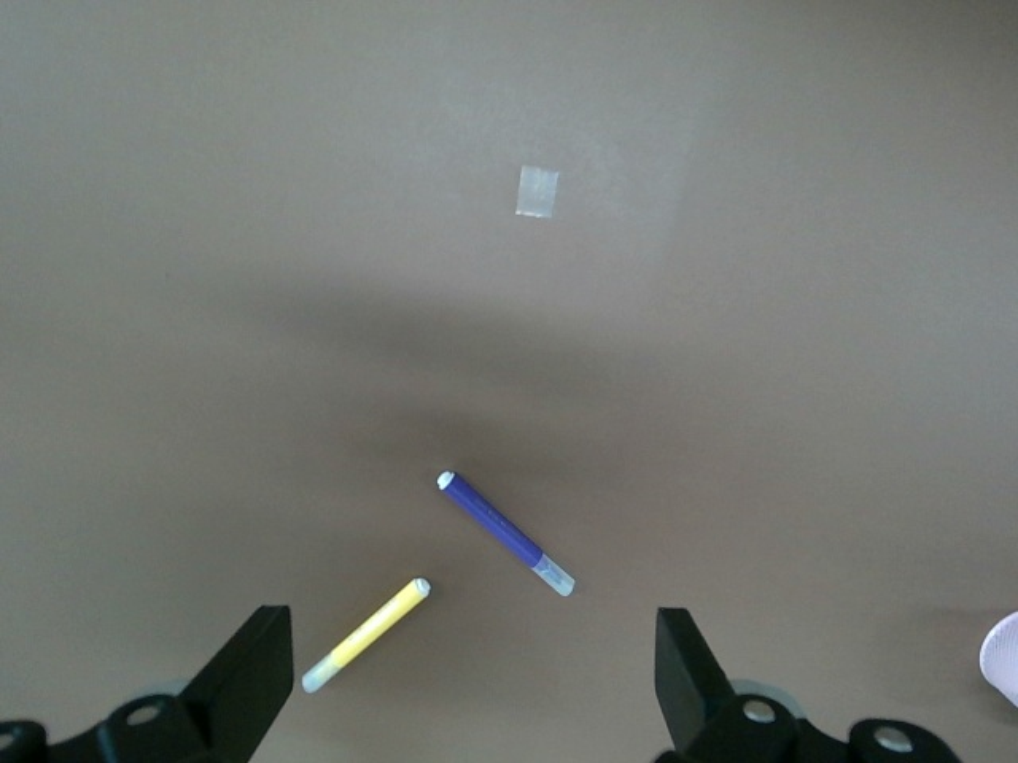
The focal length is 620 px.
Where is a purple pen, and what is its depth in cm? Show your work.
Pixel: (454, 485)
Endpoints: (441, 474), (572, 590)
Apparent span = √((572 − 441)² + (590 − 474)²) = 175 px
Physical span ≈ 13.7 cm
Depth = focal length × physical span / apparent span = 620 × 13.7 / 175 = 48.5 cm
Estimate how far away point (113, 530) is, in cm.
45.8
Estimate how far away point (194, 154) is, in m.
0.392
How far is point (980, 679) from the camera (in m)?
0.504
